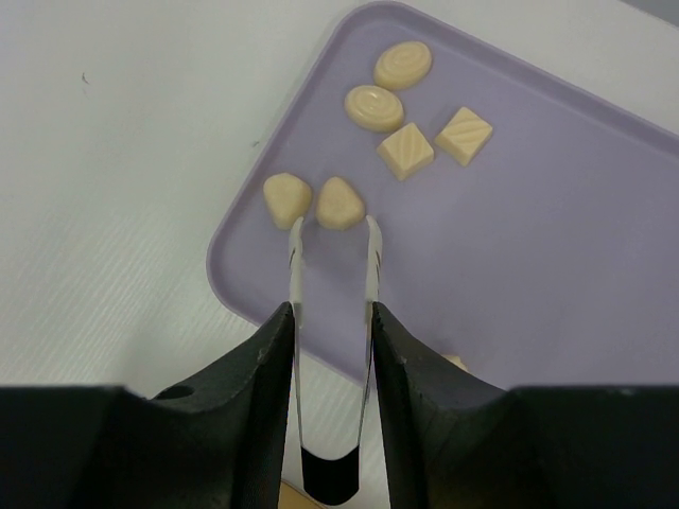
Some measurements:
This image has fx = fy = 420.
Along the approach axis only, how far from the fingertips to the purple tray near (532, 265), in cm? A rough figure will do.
Approx. 8cm.

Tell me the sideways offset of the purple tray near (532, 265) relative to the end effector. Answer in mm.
It comes to 121mm right.

